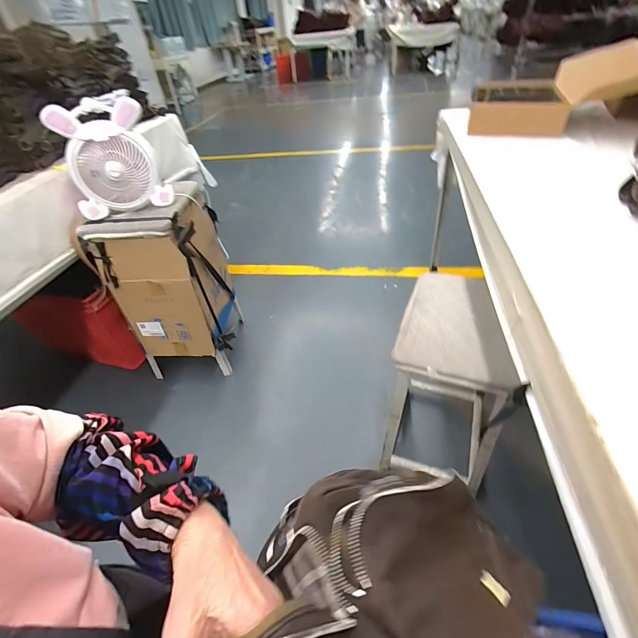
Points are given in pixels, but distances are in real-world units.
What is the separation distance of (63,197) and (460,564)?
42.89 inches

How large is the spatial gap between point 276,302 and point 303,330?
208mm

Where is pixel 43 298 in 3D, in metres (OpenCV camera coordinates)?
(-0.892, -0.066, 1.103)

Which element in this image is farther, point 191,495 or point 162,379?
point 162,379

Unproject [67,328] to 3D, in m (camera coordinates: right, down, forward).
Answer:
(-0.872, 0.033, 1.183)

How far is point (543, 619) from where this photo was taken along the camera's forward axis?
616 mm

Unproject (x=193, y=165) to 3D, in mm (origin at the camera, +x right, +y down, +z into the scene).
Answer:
(-507, -622, 1383)

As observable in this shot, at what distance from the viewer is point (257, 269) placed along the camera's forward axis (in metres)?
1.77

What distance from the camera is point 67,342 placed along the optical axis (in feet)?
4.08

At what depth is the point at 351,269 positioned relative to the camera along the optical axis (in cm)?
177.2

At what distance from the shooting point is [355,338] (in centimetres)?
137.0

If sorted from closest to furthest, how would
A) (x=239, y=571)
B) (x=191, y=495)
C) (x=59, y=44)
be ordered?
(x=239, y=571) → (x=191, y=495) → (x=59, y=44)

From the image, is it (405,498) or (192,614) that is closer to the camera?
(192,614)

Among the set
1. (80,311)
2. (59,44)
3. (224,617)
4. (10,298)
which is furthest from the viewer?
(80,311)

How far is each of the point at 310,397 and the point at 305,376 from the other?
0.09 m

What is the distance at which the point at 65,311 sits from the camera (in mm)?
1121

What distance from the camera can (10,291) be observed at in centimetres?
76.2

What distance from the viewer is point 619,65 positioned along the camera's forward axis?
1.15 m

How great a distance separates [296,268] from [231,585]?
63.15 inches

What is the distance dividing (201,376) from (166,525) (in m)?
1.10

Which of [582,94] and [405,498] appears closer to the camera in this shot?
[405,498]

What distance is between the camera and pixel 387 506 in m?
0.25

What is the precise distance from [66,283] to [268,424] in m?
0.81
